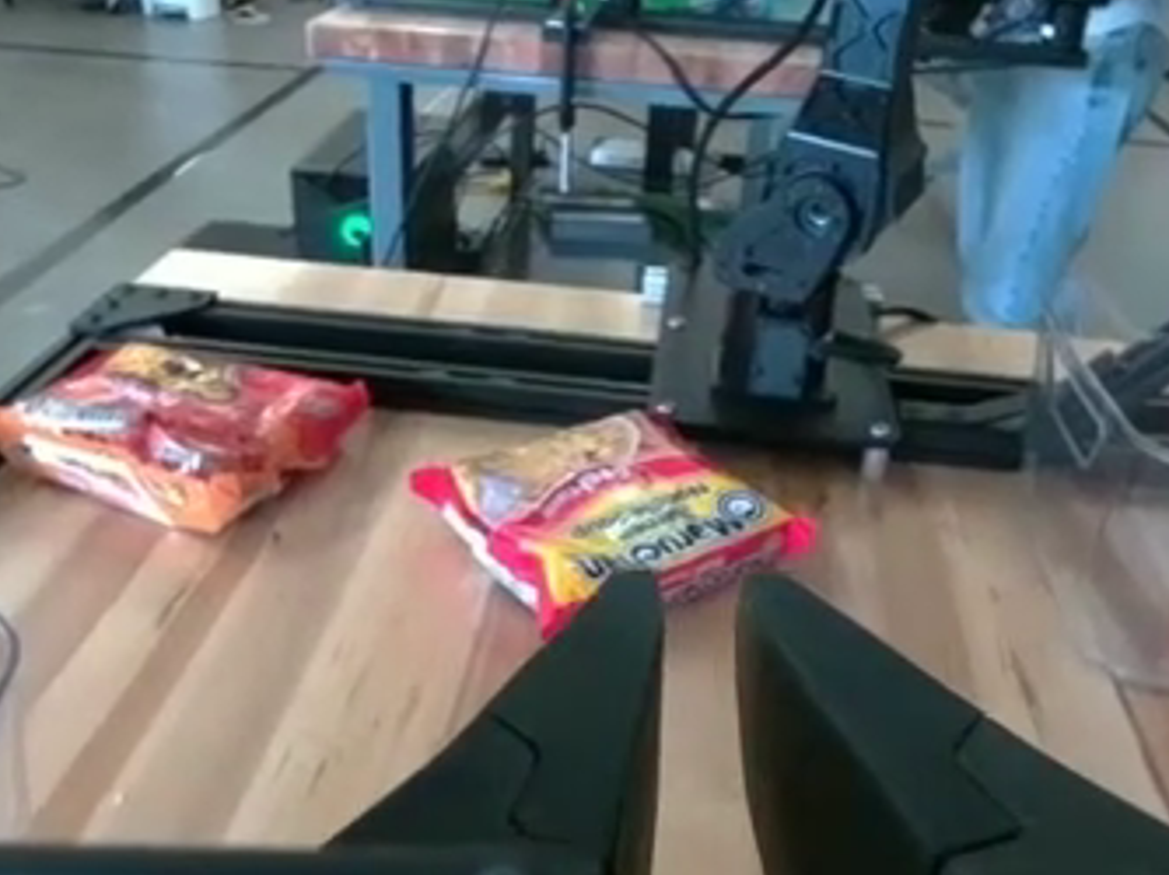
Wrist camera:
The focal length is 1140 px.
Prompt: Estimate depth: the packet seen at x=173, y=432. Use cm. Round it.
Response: 50 cm

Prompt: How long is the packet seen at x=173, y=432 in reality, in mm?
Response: 142 mm

